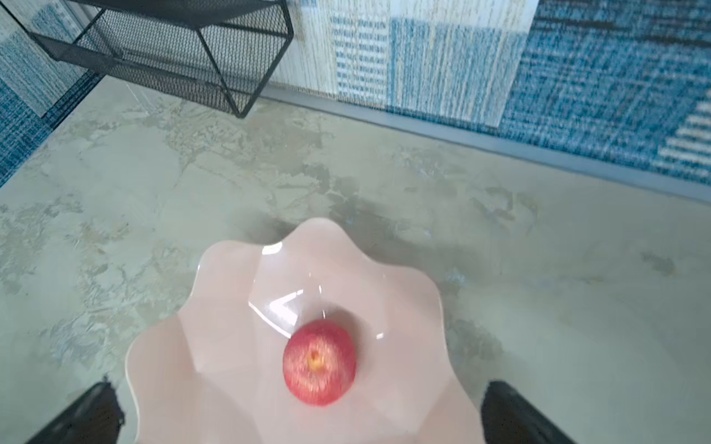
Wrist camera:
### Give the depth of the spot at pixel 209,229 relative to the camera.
~39.6 cm

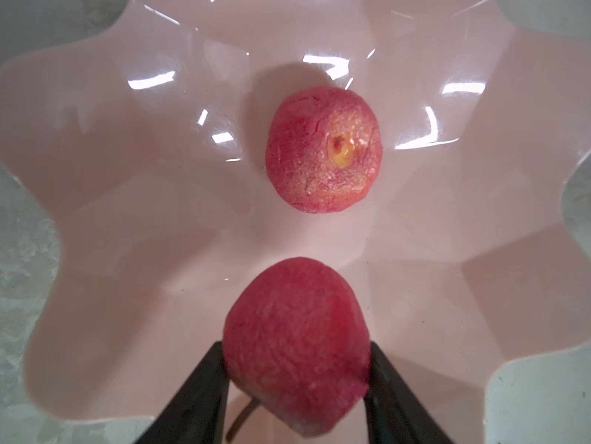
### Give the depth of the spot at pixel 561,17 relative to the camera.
~16.4 cm

